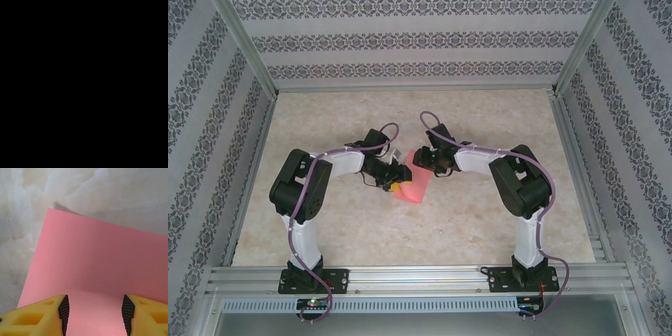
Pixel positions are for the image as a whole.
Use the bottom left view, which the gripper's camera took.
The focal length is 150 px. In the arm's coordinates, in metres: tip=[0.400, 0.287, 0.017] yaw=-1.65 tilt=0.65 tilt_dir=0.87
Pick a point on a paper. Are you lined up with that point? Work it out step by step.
Paper: pixel (116, 262)
Where the gripper would land if lowered vertically: (102, 298)
Offset right in the picture ≈ 0.009 m
Offset up in the picture ≈ 0.025 m
Picture right, in the arm's axes = (cos(yaw), sin(yaw)) = (cos(-1.65), sin(-1.65)) = (-0.079, -0.997)
Picture up, in the arm's axes = (-sin(yaw), cos(yaw)) = (0.997, -0.079)
Move = offset right · picture right + offset up · picture up = 0.009 · (-0.079, -0.997) + 0.025 · (0.997, -0.079) = (0.024, -0.011) m
New position = tip + move = (0.400, 0.287) + (0.024, -0.011) = (0.424, 0.276) m
Length of the move = √(0.024² + (-0.011)²) = 0.026 m
Lined up (within 0.02 m)? 0.026 ≥ 0.02, so no
